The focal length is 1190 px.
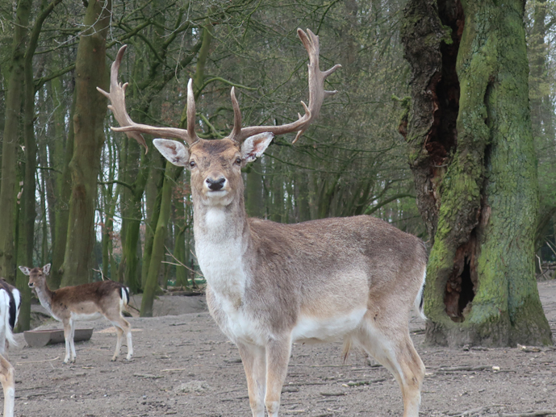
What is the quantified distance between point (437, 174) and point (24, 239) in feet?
47.3

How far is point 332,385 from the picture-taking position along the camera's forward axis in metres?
11.4

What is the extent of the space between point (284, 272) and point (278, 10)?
778 inches

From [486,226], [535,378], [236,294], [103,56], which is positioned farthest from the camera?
[103,56]

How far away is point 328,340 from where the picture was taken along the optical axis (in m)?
9.12

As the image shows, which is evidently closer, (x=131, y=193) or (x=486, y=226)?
(x=486, y=226)

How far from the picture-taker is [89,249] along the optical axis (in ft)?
75.7

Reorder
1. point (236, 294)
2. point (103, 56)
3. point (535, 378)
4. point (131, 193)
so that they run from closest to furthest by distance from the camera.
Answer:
point (236, 294) < point (535, 378) < point (103, 56) < point (131, 193)

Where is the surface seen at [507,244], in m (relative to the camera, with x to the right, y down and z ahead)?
(2.65, 0.42, 13.80)

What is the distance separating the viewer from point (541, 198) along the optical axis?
39.2 metres

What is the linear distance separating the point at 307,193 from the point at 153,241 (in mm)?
13081

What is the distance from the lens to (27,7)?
24.1 metres

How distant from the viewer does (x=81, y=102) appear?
2203 cm

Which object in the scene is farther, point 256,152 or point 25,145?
point 25,145

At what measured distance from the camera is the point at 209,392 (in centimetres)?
1152

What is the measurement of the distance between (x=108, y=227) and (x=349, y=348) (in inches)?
1521

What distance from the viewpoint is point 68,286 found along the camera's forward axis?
20.4m

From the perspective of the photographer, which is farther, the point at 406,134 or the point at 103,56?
the point at 103,56

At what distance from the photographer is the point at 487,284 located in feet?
45.0

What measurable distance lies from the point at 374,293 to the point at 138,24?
826 inches

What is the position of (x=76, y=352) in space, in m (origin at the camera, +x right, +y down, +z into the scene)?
(-3.12, 2.22, 18.47)

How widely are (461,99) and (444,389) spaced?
16.5 feet

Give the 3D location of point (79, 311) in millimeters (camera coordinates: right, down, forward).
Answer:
(-3186, 1658, 19141)
